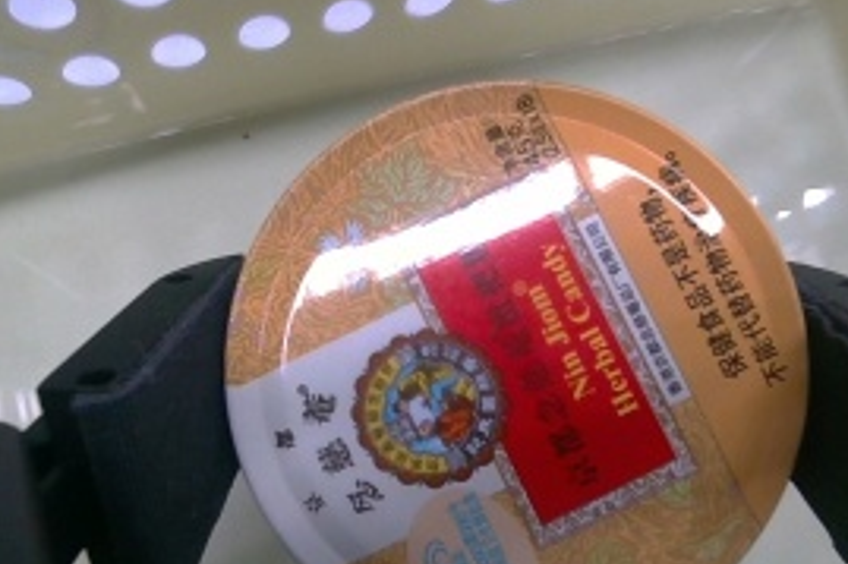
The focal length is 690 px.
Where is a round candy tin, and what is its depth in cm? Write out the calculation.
Pixel: (505, 367)
Endpoints: (228, 371), (805, 371)
Span in the image = 805 - 228 = 577 px
True span ≈ 7.1 cm
Distance from the camera = focal length · true span / span in the image = 690 · 7.1 / 577 = 8.5 cm
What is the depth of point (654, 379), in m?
0.083
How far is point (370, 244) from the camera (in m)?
0.082
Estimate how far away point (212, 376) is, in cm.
8.5
